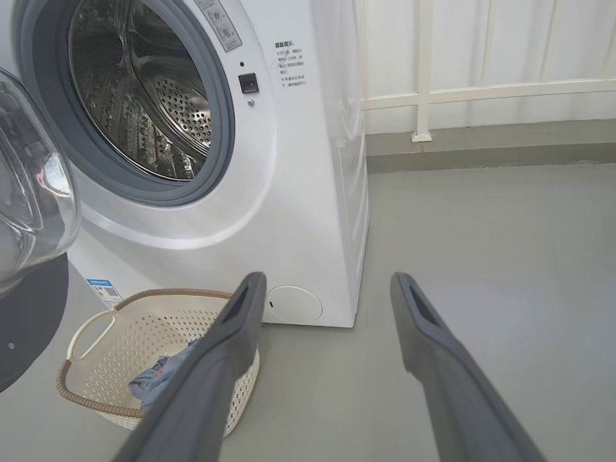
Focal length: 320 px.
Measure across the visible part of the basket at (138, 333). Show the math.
Real size ≈ 22.2 cm
Edges: (85, 407), (172, 289)
Size in pixels = √((172 − 85)² + (407 − 289)²) = 147 px
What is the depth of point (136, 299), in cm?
58.9
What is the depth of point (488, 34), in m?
0.970
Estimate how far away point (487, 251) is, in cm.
73.5
